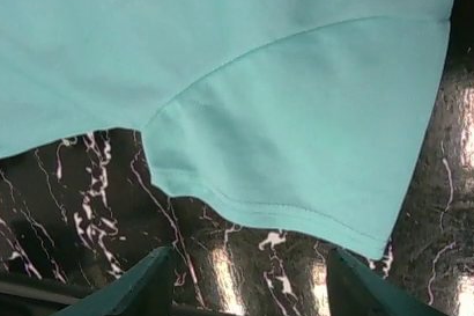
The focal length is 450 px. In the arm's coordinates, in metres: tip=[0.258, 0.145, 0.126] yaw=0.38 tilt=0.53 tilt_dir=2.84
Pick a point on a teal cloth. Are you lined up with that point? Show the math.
Teal cloth: pixel (268, 48)
Where the gripper would land: (341, 132)
Gap right in the image ≈ -0.041 m
Gap up in the image ≈ 0.040 m
Image right, in the arm's axes = (cos(yaw), sin(yaw)) = (cos(0.38), sin(0.38)) = (0.929, 0.371)
Image up, in the arm's axes = (-sin(yaw), cos(yaw)) = (-0.371, 0.929)
Move = gap right × image right + gap up × image up = -0.041 × (0.929, 0.371) + 0.040 × (-0.371, 0.929) = (-0.053, 0.022) m
Target = tip + move = (0.258, 0.145) + (-0.053, 0.022) = (0.205, 0.167) m
Distance to move = √((-0.053)² + 0.022²) = 0.057 m
Lined up (within 0.02 m)? 0.057 ≥ 0.02, so no
